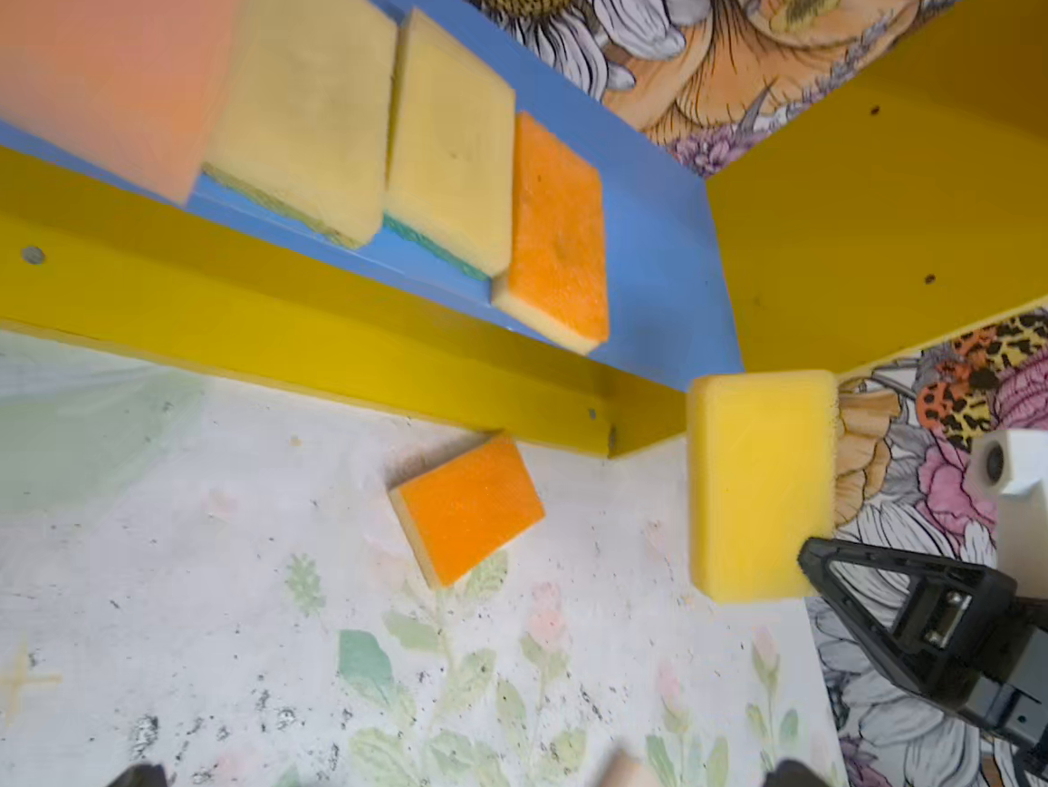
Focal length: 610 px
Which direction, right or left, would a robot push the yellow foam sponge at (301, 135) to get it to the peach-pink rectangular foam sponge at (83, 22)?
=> left
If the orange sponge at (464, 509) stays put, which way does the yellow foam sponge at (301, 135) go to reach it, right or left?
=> right
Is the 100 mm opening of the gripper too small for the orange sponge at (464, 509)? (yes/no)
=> no
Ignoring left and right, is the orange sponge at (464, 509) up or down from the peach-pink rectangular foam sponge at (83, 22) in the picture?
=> down
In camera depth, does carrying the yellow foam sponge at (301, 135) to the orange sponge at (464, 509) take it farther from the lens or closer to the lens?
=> farther
